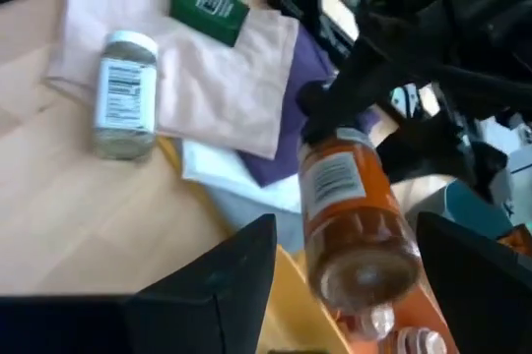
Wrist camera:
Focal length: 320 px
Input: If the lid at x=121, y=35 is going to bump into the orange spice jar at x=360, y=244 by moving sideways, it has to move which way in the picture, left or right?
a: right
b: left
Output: a
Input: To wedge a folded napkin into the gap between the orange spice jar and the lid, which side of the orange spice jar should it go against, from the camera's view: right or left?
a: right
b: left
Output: b
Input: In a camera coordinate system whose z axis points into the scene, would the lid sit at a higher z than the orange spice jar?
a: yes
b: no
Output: a
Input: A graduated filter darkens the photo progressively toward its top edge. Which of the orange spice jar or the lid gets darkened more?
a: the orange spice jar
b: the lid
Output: b
